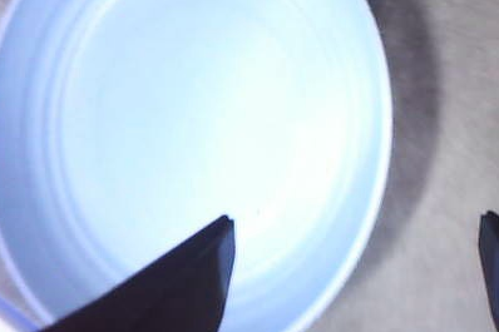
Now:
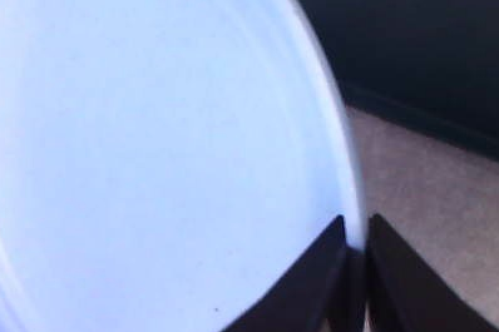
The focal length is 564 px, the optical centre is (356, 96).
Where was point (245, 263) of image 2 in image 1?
out of view
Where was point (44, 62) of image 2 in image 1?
out of view
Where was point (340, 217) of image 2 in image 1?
on the gripper
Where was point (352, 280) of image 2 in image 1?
on the gripper
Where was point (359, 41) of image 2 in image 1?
out of view
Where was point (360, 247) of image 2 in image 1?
on the gripper
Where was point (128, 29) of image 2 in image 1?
out of view
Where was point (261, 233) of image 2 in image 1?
out of view
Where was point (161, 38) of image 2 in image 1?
out of view
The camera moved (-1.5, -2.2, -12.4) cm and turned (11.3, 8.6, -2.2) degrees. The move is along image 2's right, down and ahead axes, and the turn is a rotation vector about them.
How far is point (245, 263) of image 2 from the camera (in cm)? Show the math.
Same point in image 1: out of view, so can't triangulate
Depth by eye ≈ 15.0 cm
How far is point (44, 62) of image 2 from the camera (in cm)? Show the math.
Same point in image 1: out of view, so can't triangulate
Depth by eye ≈ 18.7 cm
